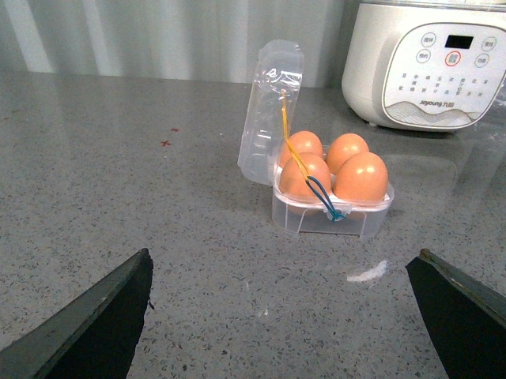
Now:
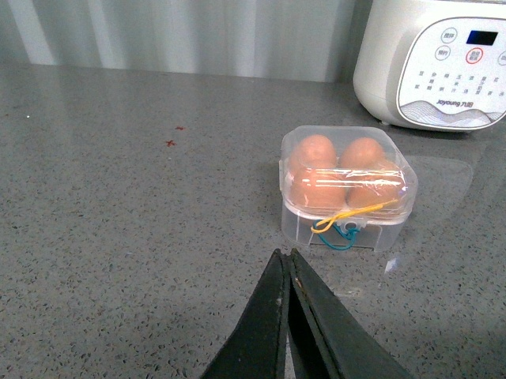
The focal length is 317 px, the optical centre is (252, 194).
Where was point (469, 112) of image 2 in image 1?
[450, 112]
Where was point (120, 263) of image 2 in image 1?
[118, 250]
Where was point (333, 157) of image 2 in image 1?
[320, 151]
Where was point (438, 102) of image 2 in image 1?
[421, 102]
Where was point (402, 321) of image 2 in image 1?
[384, 299]
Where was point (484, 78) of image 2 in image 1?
[463, 80]
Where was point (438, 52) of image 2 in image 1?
[419, 55]
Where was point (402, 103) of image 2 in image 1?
[387, 104]
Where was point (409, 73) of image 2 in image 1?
[393, 76]
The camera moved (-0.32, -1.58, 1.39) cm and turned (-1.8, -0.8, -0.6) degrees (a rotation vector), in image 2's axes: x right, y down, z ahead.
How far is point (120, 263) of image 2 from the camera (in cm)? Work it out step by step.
Same point in image 1: (118, 250)
Lens distortion: small
With the camera's turn undone = (118, 250) rotated by (1.8, 0.8, 0.6) degrees = (123, 238)
Parallax in y = 238 - 263 = -25 px
Pixels from centre = 238 - 194 = 44 px
Depth = (focal length * move down - pixels from centre * move ahead) / parallax = (317 * (-1.58) - 44 * 1.39) / (-25) = (-500.86 - 61.16) / (-25) = -562.02 / (-25) = 22.5 cm
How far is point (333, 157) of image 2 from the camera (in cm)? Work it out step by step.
Same point in image 1: (320, 151)
Lens distortion: small
With the camera's turn undone = (320, 151) rotated by (1.8, 0.8, 0.6) degrees = (325, 141)
Parallax in y = 141 - 157 = -16 px
Pixels from centre = 141 - 194 = -53 px
Depth = (focal length * move down - pixels from centre * move ahead) / parallax = (317 * (-1.58) - (-53) * 1.39) / (-16) = (-500.86 - (-73.67)) / (-16) = -427.19 / (-16) = 26.7 cm
